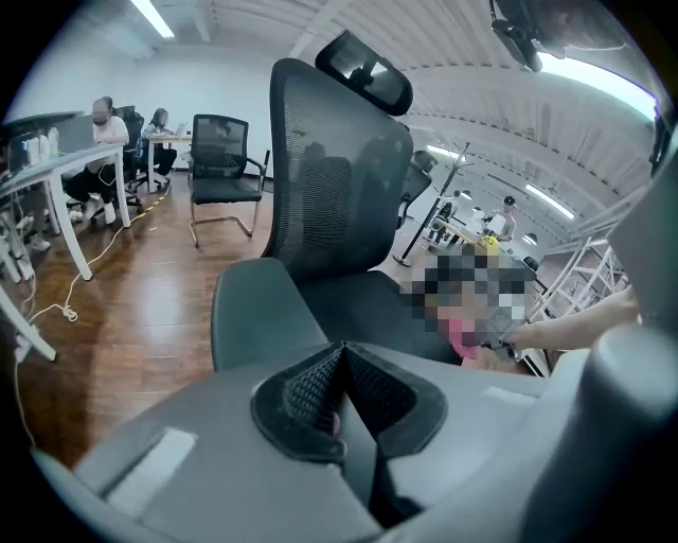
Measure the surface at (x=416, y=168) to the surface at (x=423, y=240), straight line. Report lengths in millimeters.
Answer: 2596 mm
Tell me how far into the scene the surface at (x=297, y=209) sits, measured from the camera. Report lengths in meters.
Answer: 0.323 m
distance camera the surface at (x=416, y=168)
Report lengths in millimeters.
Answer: 1180 mm
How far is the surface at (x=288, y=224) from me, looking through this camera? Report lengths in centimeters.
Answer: 32.0 cm
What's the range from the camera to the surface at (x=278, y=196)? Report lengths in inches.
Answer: 11.6 in
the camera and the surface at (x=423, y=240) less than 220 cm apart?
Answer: nope
